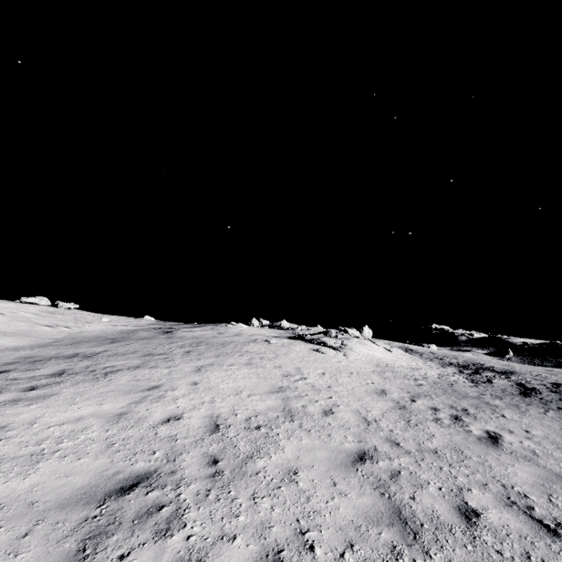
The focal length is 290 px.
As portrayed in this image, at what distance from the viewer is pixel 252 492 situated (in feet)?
14.5

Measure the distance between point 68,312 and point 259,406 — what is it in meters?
18.8

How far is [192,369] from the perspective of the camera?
10631 mm

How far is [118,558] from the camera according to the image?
314cm

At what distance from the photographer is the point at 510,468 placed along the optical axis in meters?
5.86

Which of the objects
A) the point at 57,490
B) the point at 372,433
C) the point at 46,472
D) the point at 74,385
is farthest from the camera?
the point at 74,385

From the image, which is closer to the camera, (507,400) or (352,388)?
(352,388)

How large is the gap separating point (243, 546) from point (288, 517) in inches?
30.1

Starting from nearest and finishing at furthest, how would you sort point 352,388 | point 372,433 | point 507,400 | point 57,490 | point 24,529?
1. point 24,529
2. point 57,490
3. point 372,433
4. point 352,388
5. point 507,400

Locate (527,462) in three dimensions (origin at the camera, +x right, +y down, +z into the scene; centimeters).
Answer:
(535, 398, 621)

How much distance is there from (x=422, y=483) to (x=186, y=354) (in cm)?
1004

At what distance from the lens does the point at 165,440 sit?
581 cm

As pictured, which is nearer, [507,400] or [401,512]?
[401,512]

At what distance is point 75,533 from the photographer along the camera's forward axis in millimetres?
3441

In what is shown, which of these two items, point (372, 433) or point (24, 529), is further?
point (372, 433)

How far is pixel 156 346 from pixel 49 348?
13.3 feet

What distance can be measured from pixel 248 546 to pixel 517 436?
26.5ft

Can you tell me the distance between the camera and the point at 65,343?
527 inches

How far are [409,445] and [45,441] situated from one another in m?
7.39

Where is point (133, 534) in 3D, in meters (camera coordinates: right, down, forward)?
(-1.76, 3.06, 3.48)

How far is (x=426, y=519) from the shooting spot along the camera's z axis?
413 cm

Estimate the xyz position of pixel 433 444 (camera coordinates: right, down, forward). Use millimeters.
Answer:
(3577, 3886, 6738)

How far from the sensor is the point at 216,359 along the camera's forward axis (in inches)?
475
